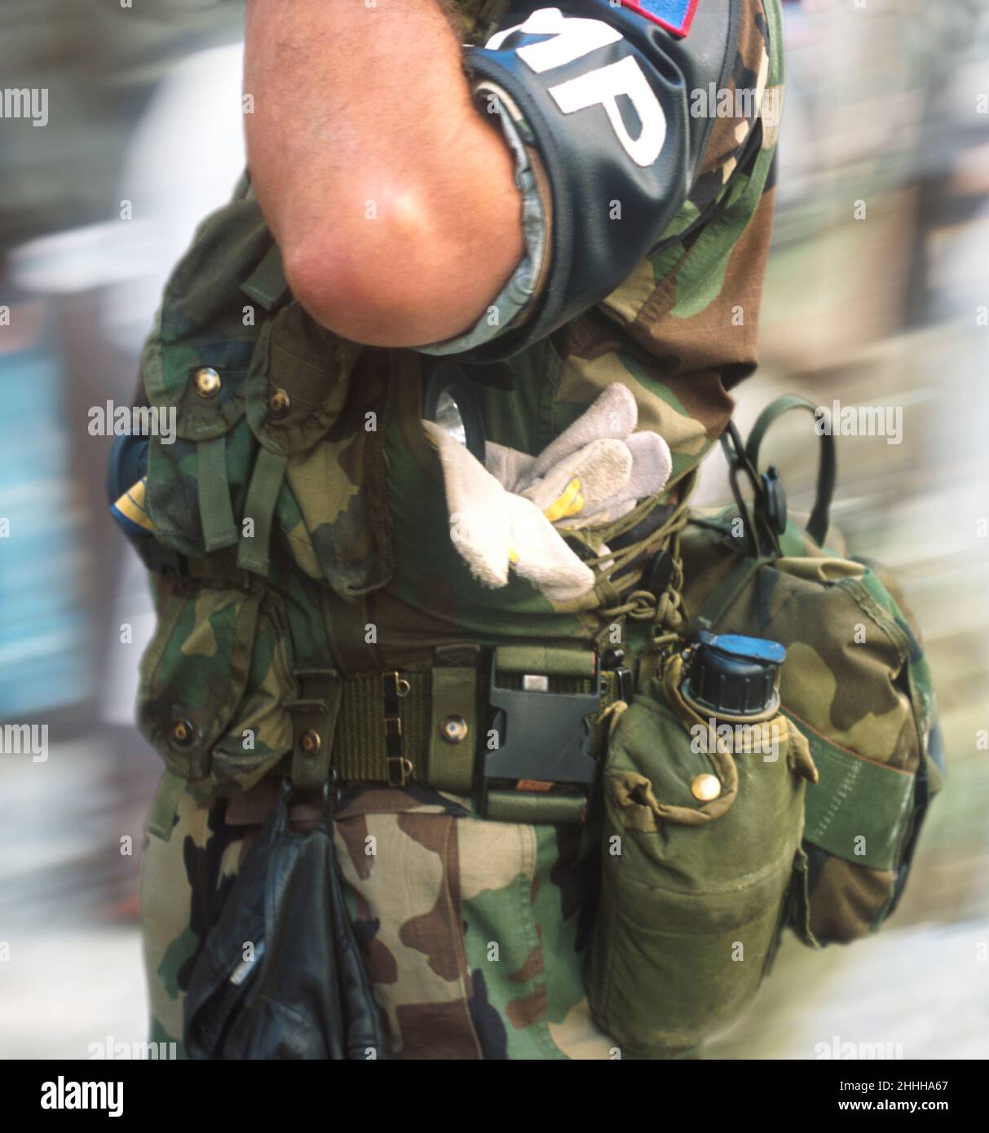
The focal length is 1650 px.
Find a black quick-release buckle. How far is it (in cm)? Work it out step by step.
Position in the image: (537, 738)
Endpoints: (480, 815), (596, 665)
Apparent size = sqrt((596 - 480)^2 + (815 - 665)^2) = 190 px
Actual size: about 9.6 cm
Depth = focal length * actual size / apparent size = 1650 * 9.6 / 190 = 83.4 cm
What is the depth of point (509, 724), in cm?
83.6
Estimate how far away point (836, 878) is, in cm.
94.1
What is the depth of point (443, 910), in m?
0.84
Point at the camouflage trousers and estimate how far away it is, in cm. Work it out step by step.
Position in the image: (412, 918)
Endpoints: (144, 867), (586, 952)
Apparent size = sqrt((586 - 144)^2 + (952 - 867)^2) = 450 px
Actual size: about 23.2 cm
Depth = focal length * actual size / apparent size = 1650 * 23.2 / 450 = 85.1 cm
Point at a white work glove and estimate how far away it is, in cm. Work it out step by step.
Position in the image: (549, 494)
Endpoints: (454, 544), (660, 438)
Apparent size = sqrt((660 - 454)^2 + (544 - 438)^2) = 232 px
Actual size: about 11.3 cm
Depth = focal length * actual size / apparent size = 1650 * 11.3 / 232 = 80.4 cm
